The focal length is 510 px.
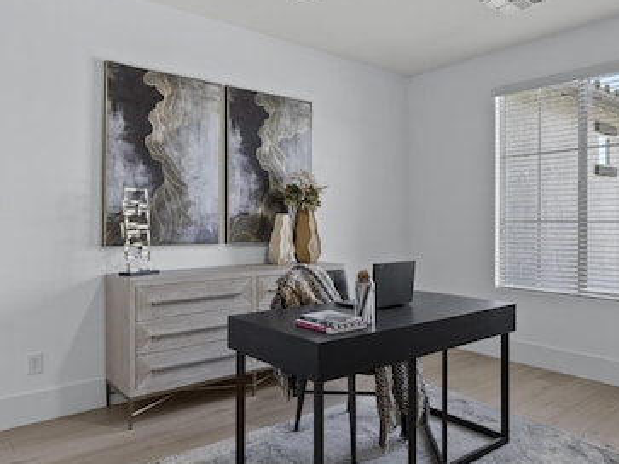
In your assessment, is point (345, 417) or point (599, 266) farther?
point (599, 266)

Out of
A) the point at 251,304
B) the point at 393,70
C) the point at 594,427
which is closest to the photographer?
the point at 594,427

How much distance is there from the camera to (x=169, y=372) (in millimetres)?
3150

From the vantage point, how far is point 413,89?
5148 mm

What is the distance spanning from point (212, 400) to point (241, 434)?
45.6 inches

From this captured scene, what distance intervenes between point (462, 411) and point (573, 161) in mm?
2195

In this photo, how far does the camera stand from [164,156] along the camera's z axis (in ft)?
11.6

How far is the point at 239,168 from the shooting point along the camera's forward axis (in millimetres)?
3907

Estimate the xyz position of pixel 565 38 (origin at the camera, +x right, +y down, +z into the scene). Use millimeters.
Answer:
(2009, -1516, 3894)

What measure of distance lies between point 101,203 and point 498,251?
3.20 metres

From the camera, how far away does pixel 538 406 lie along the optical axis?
10.4 ft

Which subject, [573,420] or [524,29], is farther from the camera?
[524,29]

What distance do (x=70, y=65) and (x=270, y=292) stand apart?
191cm

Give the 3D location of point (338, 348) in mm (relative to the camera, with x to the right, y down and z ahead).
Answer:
(109, 421, 1842)

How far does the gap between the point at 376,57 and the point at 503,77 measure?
114 cm

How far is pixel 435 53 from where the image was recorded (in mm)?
4475

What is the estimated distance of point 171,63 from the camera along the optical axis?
11.8 ft

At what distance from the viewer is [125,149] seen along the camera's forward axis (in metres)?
3.40

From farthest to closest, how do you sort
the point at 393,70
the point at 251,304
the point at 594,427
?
the point at 393,70 → the point at 251,304 → the point at 594,427

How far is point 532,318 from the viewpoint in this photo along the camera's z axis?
4.12 metres

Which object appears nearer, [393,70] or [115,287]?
[115,287]

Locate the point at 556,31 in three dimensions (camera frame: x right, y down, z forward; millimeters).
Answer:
(1934, -1562, 3881)

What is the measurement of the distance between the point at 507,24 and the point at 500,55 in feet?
2.02
